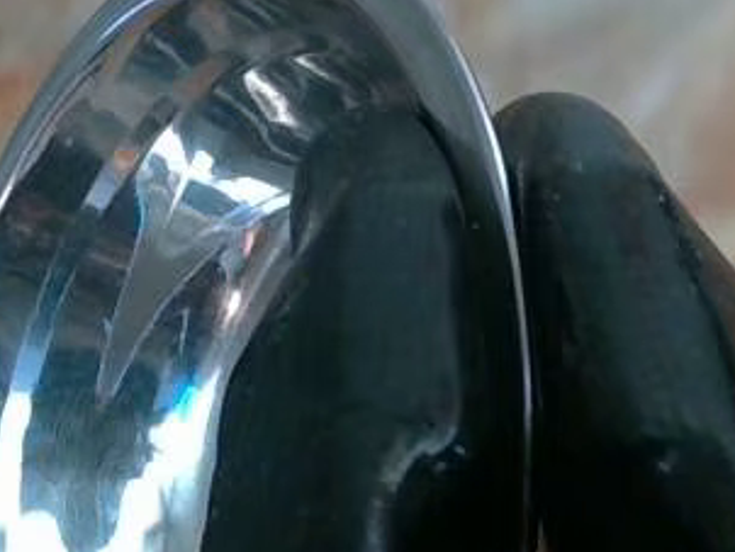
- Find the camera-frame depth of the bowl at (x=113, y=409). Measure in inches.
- 7 inches
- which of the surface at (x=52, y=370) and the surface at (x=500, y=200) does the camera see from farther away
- the surface at (x=52, y=370)
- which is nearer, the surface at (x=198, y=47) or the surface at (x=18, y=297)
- the surface at (x=198, y=47)
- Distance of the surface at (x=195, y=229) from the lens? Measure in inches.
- 7 inches
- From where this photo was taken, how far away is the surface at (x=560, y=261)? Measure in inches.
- 3 inches
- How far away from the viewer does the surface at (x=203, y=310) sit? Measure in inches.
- 7 inches
